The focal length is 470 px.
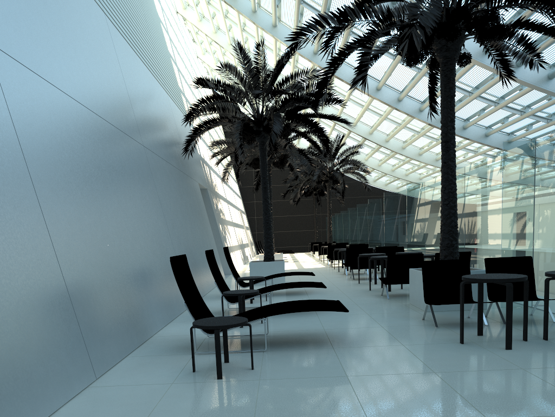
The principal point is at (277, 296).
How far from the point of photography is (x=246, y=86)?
1239cm

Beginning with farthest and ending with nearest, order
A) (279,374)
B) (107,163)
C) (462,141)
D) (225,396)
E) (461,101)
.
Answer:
(462,141), (461,101), (107,163), (279,374), (225,396)

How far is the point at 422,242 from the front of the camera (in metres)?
13.2

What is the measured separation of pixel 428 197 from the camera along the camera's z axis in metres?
12.7

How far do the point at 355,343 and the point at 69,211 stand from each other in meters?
3.58

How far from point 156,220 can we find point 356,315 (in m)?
4.05

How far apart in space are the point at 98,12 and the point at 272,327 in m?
6.63

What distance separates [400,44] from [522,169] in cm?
276

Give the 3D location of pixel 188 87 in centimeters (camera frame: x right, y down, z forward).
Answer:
(-385, -908, 2052)

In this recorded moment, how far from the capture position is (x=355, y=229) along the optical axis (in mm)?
24430

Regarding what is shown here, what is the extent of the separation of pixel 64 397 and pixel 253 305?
18.1 ft

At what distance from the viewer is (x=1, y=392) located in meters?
3.23

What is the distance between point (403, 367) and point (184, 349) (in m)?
2.67

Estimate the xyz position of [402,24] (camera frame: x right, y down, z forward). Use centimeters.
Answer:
(197, -425, 741)

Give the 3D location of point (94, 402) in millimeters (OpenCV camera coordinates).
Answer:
(-1557, 898, 4011)

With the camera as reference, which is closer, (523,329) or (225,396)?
(225,396)

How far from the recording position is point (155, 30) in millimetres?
14964

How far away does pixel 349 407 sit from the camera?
3634 mm

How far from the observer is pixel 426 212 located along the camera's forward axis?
12964 mm

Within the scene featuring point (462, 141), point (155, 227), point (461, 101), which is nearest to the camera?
point (155, 227)

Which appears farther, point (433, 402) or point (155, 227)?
point (155, 227)

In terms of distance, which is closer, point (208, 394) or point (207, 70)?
point (208, 394)

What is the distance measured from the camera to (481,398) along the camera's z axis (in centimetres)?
369
